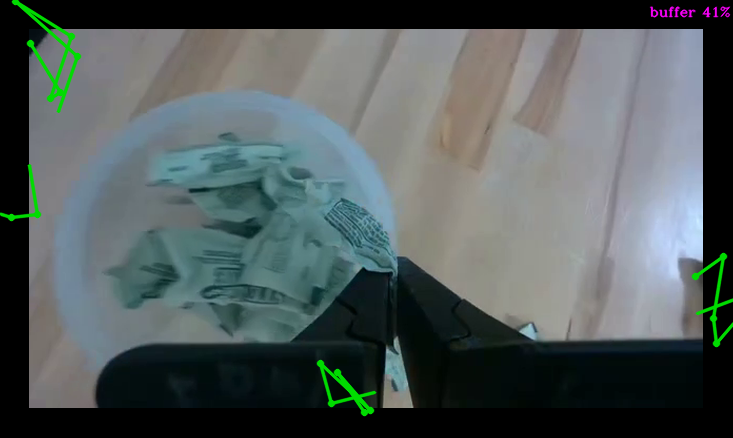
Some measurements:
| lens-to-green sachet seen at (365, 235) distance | 10.9 cm |
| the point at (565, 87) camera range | 25.7 cm |
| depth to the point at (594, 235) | 23.4 cm |
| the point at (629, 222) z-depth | 24.1 cm |
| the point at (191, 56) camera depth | 21.1 cm |
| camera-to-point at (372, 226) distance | 11.1 cm |
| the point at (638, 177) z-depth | 25.1 cm |
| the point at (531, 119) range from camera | 24.5 cm |
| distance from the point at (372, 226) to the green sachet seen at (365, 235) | 0.4 cm |
